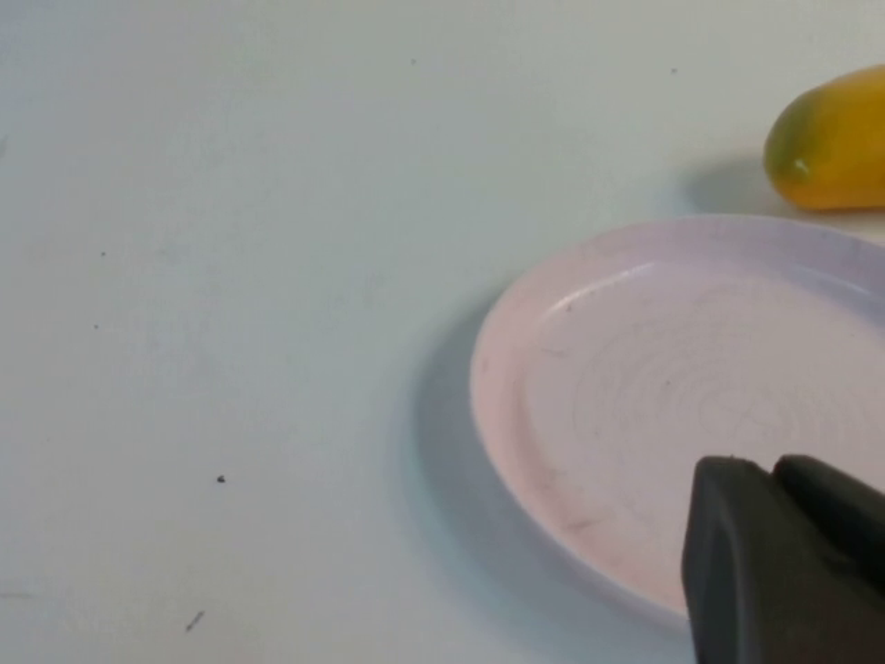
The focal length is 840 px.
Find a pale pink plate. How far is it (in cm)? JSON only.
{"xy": [668, 345], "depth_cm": 31.1}
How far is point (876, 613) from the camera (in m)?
0.07
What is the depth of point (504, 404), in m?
0.29
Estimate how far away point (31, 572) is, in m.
0.25
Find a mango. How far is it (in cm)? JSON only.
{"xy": [824, 145], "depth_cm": 34.0}
